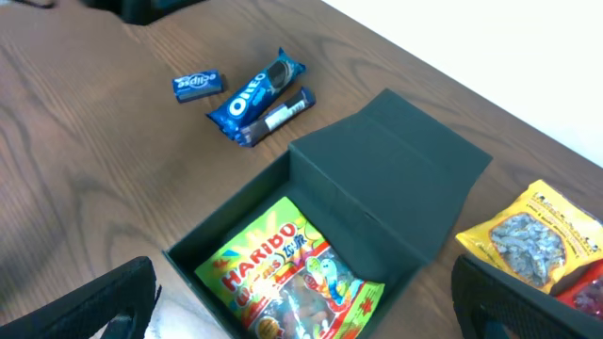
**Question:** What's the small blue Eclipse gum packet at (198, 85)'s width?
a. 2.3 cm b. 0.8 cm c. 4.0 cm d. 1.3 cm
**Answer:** c. 4.0 cm

